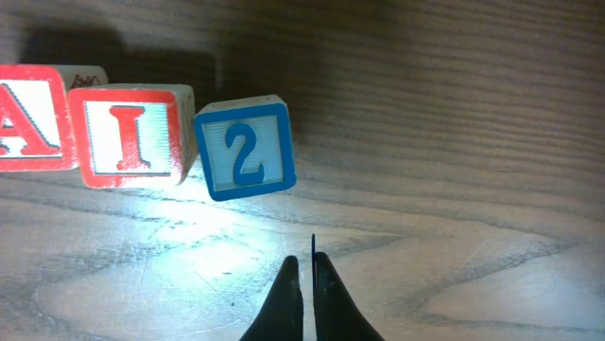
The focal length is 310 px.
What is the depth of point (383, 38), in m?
0.125
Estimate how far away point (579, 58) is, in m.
0.142
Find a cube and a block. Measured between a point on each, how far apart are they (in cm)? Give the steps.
Cube: pixel (130, 117), depth ≈ 9.1 cm
Block: pixel (242, 126), depth ≈ 9.7 cm
Difference across the image ≈ 3.2 cm
Depth difference = 9.7 - 9.1 = 0.6 cm
Distance = √(difference across the image² + depth difference²) = √(3.2² + 0.6²) = 3.3 cm
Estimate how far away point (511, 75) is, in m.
0.139
